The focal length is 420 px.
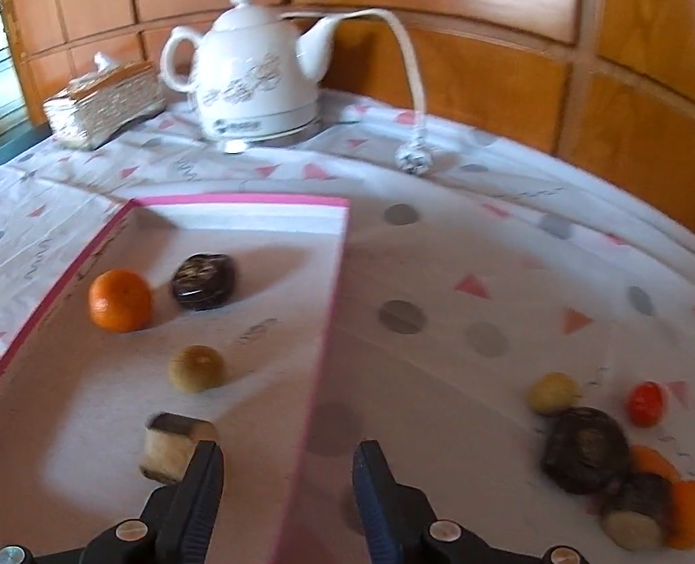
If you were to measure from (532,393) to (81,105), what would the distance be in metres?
0.641

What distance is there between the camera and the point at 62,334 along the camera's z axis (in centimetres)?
23.2

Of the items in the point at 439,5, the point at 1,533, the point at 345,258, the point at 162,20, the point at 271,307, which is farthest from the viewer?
the point at 162,20

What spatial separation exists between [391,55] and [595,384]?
0.426 m

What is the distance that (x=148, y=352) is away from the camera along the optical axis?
226 millimetres

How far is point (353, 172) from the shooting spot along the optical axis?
0.371 meters

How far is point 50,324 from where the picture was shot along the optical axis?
225mm

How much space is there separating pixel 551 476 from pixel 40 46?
147.3 centimetres

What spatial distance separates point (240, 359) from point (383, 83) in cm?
41.9

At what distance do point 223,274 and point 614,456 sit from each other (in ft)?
0.799

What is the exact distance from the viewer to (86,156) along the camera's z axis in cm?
50.0

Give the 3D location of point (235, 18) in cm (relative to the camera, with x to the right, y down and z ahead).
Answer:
(-11.2, -30.5, 39.4)

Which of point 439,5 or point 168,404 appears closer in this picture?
point 168,404

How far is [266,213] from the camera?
31.7cm

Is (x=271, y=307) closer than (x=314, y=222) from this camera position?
Yes

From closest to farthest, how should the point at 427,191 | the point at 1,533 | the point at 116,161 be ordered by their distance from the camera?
1. the point at 1,533
2. the point at 427,191
3. the point at 116,161

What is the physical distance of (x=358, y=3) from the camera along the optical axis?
0.441 metres

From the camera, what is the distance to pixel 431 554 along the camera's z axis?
0.222 feet

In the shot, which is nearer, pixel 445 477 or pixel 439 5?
pixel 445 477

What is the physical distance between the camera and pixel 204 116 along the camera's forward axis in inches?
17.82

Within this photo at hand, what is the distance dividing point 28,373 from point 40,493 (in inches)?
3.39

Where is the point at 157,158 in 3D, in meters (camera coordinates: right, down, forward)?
(-0.221, -0.155, 0.450)

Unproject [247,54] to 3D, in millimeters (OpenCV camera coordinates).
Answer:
(-97, -250, 394)
